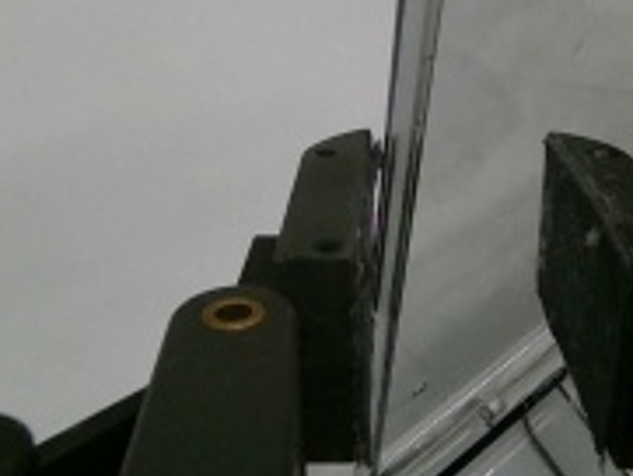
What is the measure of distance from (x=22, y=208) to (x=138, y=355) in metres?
0.046

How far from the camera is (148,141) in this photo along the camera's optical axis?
20.8cm

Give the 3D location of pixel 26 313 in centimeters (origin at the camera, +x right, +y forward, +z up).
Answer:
(-6.6, 18.1, -1.7)

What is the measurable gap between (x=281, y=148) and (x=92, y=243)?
58mm

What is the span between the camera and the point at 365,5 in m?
0.250

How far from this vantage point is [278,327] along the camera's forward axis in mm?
73

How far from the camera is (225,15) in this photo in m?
0.234

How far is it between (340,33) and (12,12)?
9.6 centimetres

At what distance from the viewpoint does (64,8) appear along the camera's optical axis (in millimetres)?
220

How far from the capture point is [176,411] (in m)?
0.064

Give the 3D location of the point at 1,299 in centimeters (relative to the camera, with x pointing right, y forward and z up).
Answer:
(-7.1, 18.1, -1.4)

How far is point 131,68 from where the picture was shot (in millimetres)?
217

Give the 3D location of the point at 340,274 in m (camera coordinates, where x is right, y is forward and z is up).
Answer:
(0.003, 0.078, -0.004)

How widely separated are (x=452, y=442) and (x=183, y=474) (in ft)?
0.298

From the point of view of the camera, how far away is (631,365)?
0.071 m

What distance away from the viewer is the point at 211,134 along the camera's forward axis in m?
0.214
